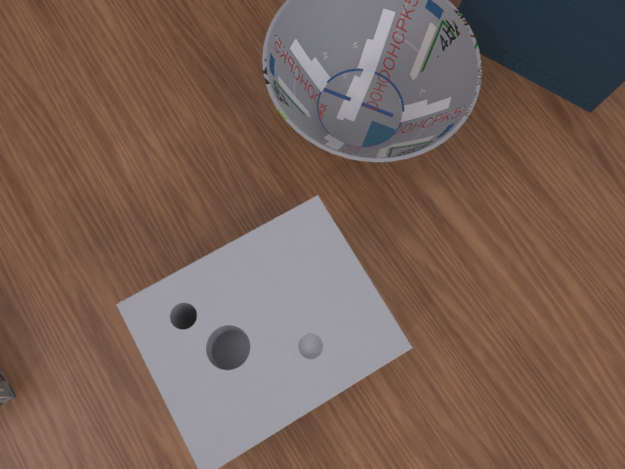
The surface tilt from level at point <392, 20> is 59°.
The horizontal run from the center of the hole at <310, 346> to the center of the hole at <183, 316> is 6.9 centimetres.
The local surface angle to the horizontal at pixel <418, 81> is 57°.
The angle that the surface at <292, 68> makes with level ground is 59°.
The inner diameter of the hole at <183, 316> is 1.4 centimetres.
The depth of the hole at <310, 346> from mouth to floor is 0.3 centimetres.
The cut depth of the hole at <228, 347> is 2.3 centimetres.
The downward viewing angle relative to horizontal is 74°.
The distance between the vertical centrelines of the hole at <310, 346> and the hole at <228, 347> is 4.3 centimetres.
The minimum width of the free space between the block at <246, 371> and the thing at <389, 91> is 2.6 centimetres.
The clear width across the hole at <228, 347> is 2.3 centimetres.
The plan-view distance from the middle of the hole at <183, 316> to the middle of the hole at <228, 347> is 2.9 centimetres.
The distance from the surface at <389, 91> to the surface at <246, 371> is 22.7 centimetres.
